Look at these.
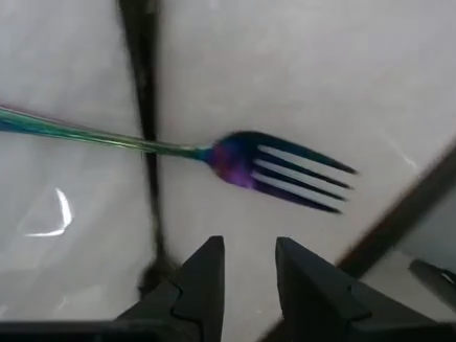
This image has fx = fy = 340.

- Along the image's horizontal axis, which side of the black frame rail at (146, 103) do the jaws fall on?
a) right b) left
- a
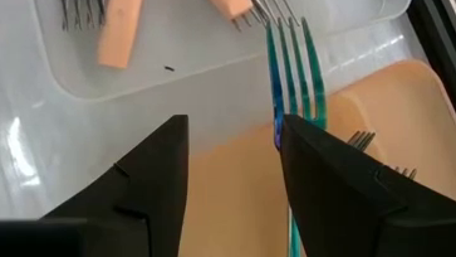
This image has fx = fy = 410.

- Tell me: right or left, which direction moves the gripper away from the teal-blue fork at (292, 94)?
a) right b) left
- b
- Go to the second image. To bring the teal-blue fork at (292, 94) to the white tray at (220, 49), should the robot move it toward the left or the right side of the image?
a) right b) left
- b
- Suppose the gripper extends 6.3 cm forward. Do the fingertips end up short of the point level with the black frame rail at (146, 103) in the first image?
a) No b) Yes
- a
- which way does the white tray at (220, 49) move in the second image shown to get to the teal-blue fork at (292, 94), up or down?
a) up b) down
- b
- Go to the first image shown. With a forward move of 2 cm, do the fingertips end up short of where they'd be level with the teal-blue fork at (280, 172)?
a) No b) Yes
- b
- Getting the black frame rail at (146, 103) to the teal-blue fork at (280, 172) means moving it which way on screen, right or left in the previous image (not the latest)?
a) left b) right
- b
